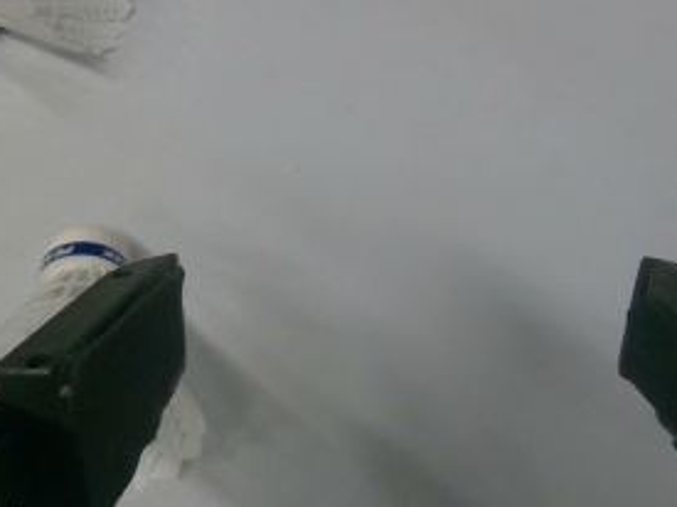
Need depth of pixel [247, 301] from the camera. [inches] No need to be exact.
7 inches.
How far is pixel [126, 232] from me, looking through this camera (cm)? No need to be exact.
The camera is 20 centimetres from pixel [126, 232].
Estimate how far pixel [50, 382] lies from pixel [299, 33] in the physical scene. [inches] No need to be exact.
Close to 9 inches.
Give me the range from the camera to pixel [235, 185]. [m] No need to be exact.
Around 0.21 metres.
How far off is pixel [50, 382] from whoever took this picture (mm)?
Close to 62 millimetres.
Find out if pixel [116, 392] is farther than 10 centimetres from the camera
no
